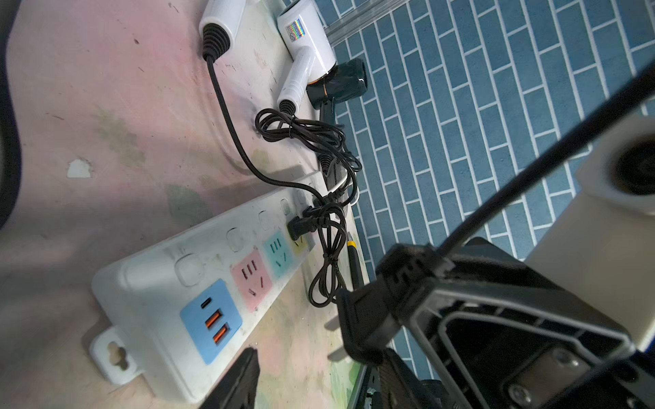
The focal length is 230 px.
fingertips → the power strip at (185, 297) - 3 in
